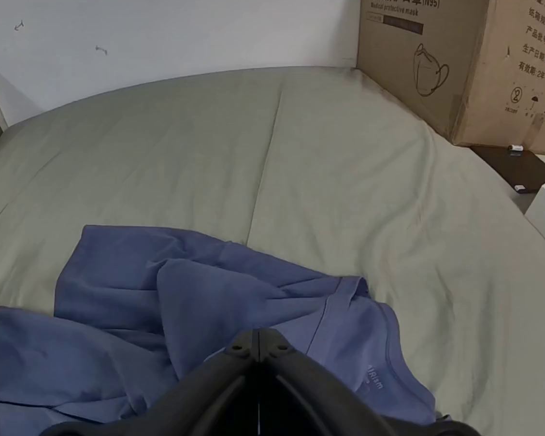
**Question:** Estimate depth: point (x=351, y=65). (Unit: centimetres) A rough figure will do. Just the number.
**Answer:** 92

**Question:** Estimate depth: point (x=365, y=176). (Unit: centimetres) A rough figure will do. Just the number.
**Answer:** 39

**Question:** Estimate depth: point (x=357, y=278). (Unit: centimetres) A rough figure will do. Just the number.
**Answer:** 26

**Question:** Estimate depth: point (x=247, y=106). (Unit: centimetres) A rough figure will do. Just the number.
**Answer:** 59

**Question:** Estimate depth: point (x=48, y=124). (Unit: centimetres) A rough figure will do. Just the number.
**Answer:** 66

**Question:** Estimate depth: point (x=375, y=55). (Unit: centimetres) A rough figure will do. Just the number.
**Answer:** 75

